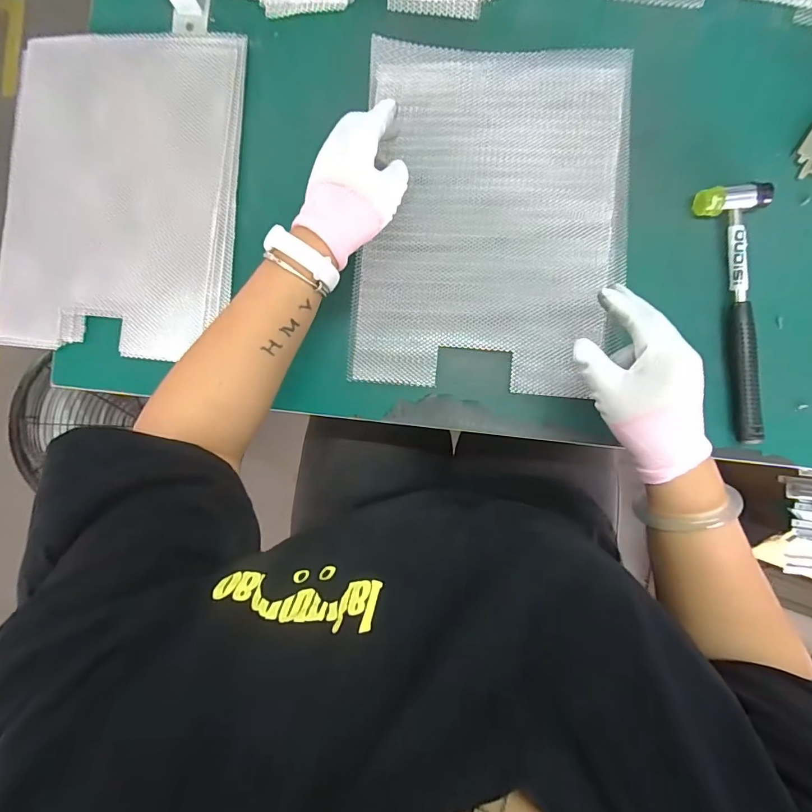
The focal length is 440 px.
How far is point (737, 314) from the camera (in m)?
0.41
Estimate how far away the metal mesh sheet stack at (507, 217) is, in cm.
42.9
